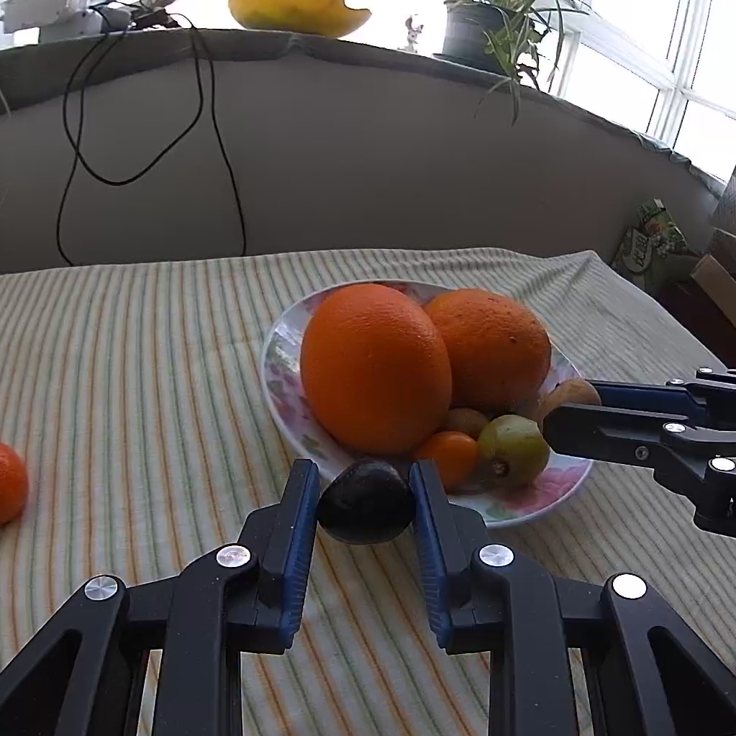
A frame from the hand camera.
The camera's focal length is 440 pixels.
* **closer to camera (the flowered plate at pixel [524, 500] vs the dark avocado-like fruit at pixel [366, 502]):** The dark avocado-like fruit.
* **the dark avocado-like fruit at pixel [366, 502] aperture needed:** 2.4 centimeters.
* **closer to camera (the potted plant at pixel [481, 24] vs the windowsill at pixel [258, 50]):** The windowsill.
